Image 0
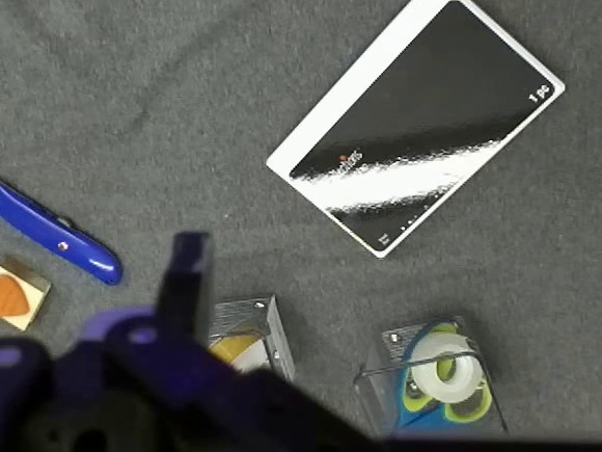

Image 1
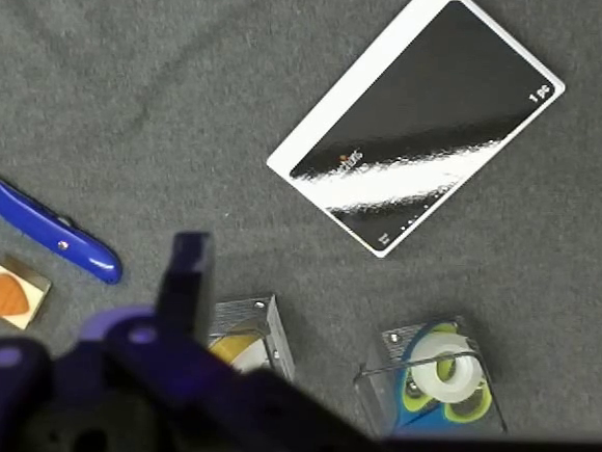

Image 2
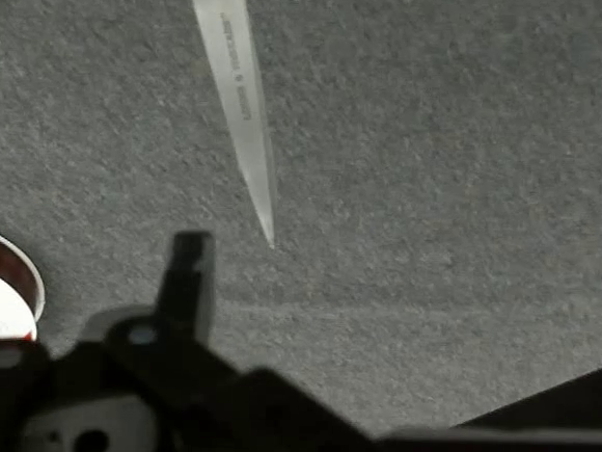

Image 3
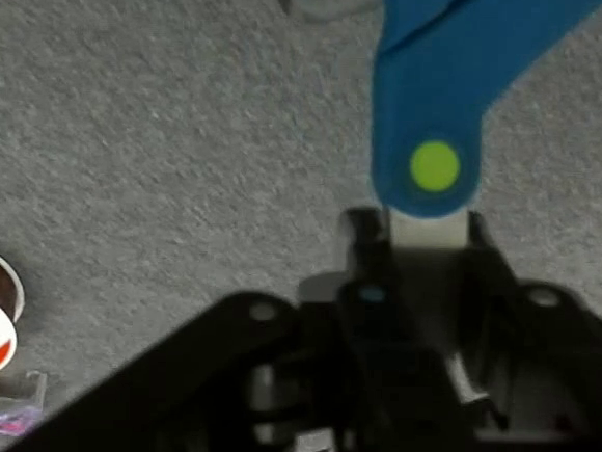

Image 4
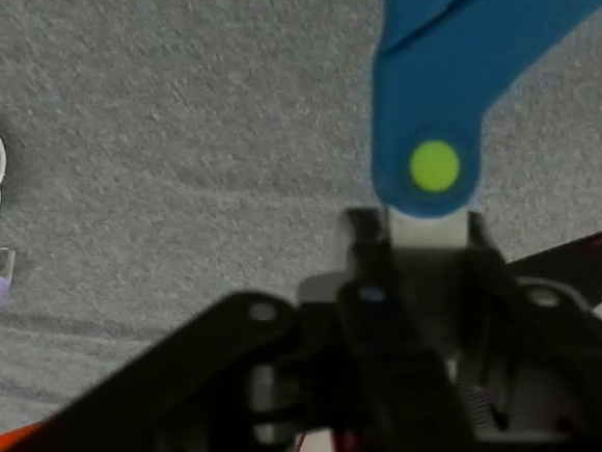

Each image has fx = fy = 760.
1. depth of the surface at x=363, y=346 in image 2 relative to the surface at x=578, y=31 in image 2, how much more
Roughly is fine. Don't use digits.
thirteen centimetres
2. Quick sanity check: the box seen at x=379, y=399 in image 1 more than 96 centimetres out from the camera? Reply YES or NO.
NO
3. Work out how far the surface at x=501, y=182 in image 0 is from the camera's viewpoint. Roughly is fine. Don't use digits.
fifty-nine centimetres
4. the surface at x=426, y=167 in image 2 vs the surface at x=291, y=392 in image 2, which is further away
the surface at x=426, y=167 in image 2
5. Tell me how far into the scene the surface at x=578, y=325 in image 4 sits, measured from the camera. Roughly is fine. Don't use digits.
twelve centimetres
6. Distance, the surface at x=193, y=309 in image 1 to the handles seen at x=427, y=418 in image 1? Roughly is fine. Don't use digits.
fifty-three centimetres
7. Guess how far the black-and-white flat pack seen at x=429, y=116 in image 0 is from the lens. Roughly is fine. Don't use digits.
fifty-eight centimetres
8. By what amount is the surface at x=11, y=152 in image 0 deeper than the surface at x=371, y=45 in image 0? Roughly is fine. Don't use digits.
ten centimetres
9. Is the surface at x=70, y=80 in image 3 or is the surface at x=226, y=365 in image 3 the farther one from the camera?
the surface at x=70, y=80 in image 3
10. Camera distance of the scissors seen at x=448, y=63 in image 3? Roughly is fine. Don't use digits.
thirteen centimetres
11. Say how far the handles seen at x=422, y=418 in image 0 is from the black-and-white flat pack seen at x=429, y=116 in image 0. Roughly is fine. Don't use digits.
twenty-four centimetres
